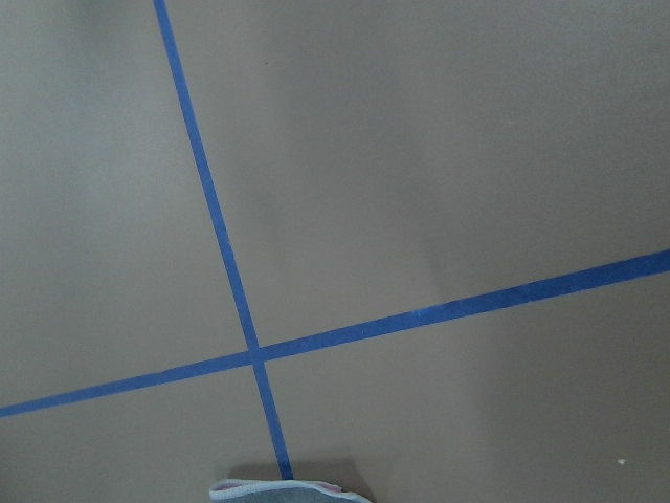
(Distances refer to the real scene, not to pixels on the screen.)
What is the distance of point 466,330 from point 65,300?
35.2 centimetres

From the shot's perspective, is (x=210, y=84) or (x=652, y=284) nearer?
(x=652, y=284)

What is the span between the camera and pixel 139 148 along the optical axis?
38.0 centimetres

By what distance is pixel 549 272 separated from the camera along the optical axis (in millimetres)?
253

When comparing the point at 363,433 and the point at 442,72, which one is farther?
the point at 363,433

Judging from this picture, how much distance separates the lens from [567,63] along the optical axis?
244 mm

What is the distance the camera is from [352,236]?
0.990ft

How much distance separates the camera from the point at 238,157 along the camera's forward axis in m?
0.34

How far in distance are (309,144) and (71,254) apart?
0.25m

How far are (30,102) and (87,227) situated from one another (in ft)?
0.44

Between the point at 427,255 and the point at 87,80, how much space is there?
0.32 meters

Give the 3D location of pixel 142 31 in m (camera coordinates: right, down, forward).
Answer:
(-0.148, -0.168, 0.371)

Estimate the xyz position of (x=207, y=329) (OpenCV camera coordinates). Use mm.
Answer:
(-94, 59, 357)

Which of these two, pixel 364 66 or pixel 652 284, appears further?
pixel 364 66

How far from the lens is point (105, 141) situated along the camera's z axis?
1.303 feet

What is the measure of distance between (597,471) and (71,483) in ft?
1.43

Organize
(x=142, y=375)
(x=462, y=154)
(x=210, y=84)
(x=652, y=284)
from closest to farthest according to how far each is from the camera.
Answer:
(x=652, y=284) → (x=462, y=154) → (x=210, y=84) → (x=142, y=375)

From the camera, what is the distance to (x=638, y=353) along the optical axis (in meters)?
0.24

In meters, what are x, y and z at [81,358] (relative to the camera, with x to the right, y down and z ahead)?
(-0.224, 0.096, 0.425)

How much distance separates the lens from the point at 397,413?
0.29 meters

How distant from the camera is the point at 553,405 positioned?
10.07 inches

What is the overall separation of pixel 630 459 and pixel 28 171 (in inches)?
20.03

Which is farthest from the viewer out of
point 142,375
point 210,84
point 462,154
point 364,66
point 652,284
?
point 142,375
